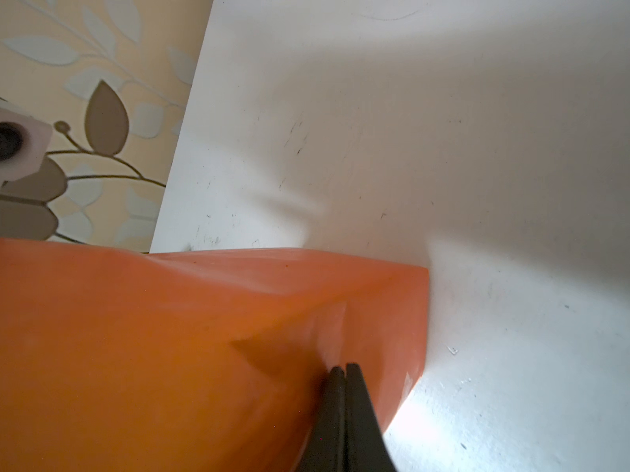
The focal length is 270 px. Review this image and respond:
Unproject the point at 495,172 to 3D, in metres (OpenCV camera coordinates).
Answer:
(0.124, -0.041, 0.167)

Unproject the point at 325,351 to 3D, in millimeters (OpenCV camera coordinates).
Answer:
(4, 38, 95)

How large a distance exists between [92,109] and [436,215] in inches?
22.37

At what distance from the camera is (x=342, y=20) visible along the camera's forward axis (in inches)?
10.79

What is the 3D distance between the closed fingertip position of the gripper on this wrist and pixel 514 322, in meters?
0.129

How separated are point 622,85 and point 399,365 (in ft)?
0.646

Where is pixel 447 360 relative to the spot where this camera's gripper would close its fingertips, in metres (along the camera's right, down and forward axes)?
(0.083, 0.033, 0.082)

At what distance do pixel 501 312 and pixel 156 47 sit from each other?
0.650 metres

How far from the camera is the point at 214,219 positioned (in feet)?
1.284

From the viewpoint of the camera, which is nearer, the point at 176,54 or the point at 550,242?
the point at 550,242

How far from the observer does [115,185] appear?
52.8 centimetres

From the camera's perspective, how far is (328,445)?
0.205 ft

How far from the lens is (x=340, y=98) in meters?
0.265

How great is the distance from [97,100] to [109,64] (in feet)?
0.197

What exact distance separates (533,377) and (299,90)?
1.054ft

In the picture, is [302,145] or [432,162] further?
[302,145]

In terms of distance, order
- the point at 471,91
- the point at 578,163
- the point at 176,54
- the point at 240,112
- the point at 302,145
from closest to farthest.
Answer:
1. the point at 578,163
2. the point at 471,91
3. the point at 302,145
4. the point at 240,112
5. the point at 176,54

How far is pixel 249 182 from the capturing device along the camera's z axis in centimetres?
34.8

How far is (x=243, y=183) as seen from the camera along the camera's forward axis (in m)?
0.356

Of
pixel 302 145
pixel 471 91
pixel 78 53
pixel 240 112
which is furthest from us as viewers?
pixel 78 53

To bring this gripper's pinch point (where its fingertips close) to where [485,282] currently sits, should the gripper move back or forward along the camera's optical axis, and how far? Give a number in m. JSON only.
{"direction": "forward", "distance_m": 0.071}

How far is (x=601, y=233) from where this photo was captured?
130 mm

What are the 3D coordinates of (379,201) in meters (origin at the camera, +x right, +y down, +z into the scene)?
(0.057, -0.028, 0.223)

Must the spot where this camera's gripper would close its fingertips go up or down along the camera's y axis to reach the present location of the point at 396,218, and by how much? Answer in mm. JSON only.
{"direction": "up", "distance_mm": 62}

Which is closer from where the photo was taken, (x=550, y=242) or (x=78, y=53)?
(x=550, y=242)

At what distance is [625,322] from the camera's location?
12.1 cm
